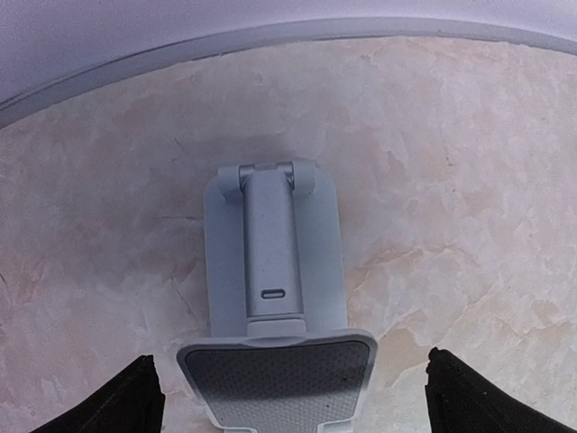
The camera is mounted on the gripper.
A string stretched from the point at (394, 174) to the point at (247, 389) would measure 129 mm.
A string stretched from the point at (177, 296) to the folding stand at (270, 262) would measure 65 mm.
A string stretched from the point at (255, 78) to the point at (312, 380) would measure 159 mm.
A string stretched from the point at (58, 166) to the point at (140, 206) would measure 72 mm.
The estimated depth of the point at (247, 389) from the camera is 102 mm.
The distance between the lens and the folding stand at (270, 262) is 123 mm.
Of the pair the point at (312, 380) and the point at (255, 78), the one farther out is the point at (255, 78).
